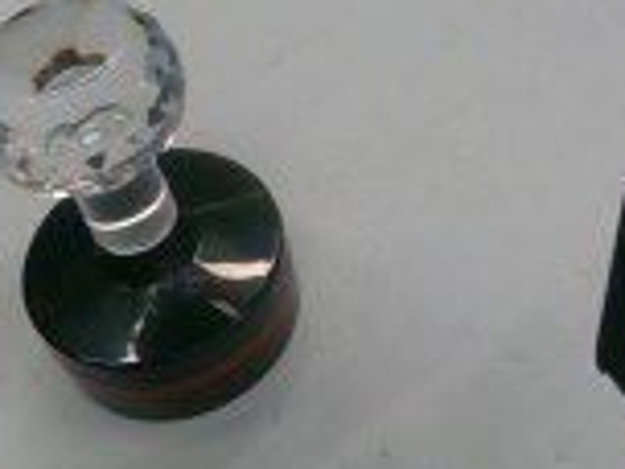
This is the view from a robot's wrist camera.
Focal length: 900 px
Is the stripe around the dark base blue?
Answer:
No, it's reddish.
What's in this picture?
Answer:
A round, dark, glossy object with a clear faceted knob on top sits on a pale grey surface, with part of something black at the right edge.
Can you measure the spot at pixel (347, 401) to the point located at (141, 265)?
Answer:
4.7 centimeters
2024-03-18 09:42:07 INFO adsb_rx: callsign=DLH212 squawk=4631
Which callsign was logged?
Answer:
DLH212
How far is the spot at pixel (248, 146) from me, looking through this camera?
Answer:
21.6 centimeters
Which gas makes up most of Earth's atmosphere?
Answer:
Nitrogen
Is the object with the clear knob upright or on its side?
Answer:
Upright
